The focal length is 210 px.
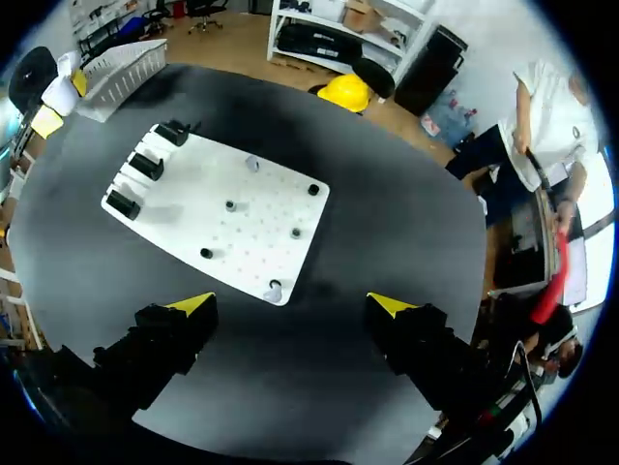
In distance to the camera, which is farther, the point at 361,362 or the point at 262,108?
the point at 262,108

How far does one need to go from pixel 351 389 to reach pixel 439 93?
2.133m

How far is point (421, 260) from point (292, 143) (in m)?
0.257

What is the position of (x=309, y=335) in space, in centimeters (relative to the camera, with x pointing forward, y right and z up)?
(20.8, 1.2, -12.4)

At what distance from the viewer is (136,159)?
0.199m

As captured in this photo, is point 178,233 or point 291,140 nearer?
point 178,233

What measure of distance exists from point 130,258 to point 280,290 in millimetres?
195

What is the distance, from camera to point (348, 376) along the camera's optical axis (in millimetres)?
198

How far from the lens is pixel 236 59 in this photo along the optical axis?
141.2 centimetres

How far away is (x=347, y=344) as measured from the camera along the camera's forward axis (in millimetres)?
212

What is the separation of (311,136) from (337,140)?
0.133 ft

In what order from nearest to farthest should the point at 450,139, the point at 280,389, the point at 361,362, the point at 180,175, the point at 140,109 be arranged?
the point at 280,389
the point at 361,362
the point at 180,175
the point at 140,109
the point at 450,139

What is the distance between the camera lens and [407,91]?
1415 millimetres

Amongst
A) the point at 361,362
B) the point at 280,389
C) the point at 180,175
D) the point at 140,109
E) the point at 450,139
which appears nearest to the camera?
the point at 280,389

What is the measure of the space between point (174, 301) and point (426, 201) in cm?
39.6

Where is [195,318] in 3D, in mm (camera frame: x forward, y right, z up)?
(73, -43, -39)

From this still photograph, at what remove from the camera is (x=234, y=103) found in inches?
11.46

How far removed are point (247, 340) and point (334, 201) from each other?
201 millimetres

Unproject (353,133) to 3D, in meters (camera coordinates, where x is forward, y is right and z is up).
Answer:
(0.313, 0.093, 0.156)

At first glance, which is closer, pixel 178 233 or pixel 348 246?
pixel 178 233

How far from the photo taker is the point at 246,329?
19.8cm

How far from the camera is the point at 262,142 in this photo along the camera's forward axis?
0.898 ft

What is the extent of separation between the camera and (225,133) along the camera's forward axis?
269 mm
